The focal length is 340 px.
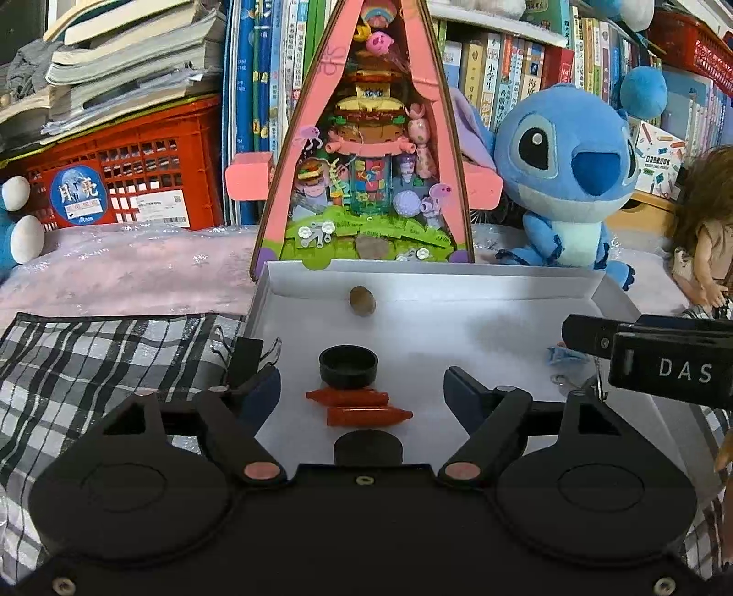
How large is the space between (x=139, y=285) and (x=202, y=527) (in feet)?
0.894

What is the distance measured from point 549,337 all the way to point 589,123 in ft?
0.568

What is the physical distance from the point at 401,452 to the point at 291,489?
11.0 cm

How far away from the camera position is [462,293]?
0.837 feet

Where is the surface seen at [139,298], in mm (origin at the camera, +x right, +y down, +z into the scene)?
(-186, 7, 238)

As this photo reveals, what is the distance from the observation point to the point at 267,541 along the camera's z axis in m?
0.041

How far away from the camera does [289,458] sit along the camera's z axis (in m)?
0.155

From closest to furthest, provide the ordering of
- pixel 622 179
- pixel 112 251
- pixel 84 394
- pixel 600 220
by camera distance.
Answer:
pixel 84 394 → pixel 622 179 → pixel 600 220 → pixel 112 251

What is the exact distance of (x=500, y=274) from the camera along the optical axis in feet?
0.830

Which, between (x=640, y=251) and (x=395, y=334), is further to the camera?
(x=640, y=251)

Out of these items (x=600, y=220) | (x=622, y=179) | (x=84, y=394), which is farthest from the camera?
(x=600, y=220)

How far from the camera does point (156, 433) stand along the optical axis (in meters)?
0.065

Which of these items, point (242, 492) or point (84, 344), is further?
point (84, 344)

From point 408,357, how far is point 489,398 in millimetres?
113

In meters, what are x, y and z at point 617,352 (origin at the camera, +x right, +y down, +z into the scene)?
(0.099, 0.025, 0.105)

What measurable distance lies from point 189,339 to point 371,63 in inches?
8.56

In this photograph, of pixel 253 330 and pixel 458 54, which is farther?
pixel 458 54

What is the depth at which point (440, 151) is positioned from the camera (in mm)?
211

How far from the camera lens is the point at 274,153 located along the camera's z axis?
304 mm

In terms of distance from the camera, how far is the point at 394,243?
0.868 feet

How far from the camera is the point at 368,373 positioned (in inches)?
7.17

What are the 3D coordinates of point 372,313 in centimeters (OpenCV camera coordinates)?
(0.6, 1.7, 24.2)

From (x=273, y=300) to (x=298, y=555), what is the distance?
0.215 m
